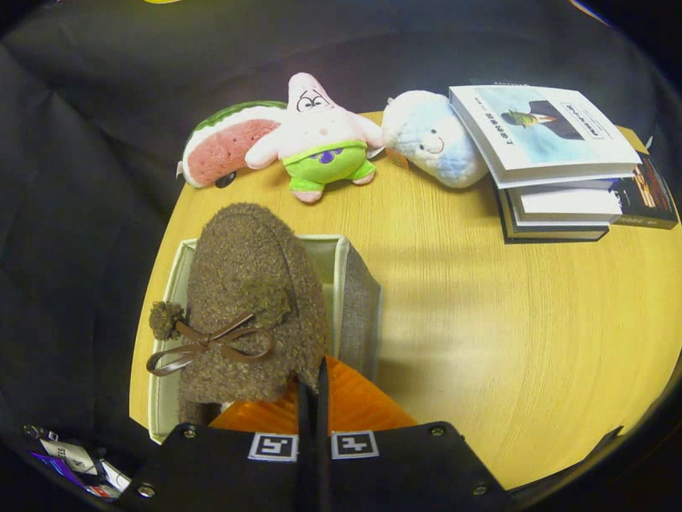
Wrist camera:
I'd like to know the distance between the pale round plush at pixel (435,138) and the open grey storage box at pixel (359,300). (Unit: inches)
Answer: approx. 10in
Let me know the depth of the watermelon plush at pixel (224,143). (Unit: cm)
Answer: approx. 43cm
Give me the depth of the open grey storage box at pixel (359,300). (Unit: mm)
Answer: approx. 238mm
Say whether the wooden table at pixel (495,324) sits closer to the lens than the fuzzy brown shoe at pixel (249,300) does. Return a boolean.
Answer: false
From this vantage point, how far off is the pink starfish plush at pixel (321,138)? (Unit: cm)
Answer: approx. 35cm
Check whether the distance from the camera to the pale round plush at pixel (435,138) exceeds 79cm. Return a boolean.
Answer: false
